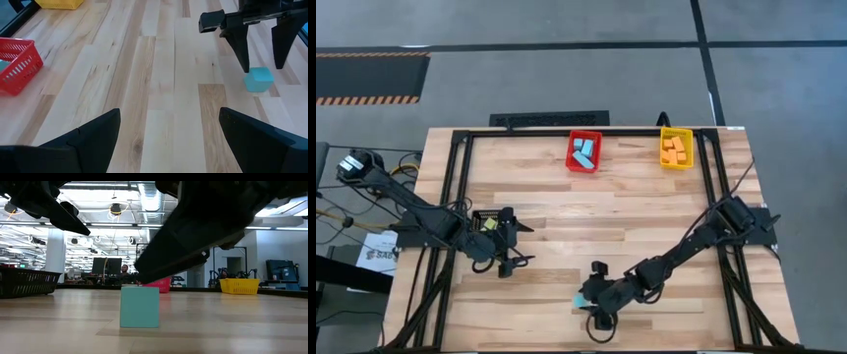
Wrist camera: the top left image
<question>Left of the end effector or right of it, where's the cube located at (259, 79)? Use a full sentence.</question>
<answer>With respect to the fingers, the cube located at (259, 79) is located on the right.</answer>
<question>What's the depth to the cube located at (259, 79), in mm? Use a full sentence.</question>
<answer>The estimated depth of the cube located at (259, 79) from the camera is 248 mm.</answer>
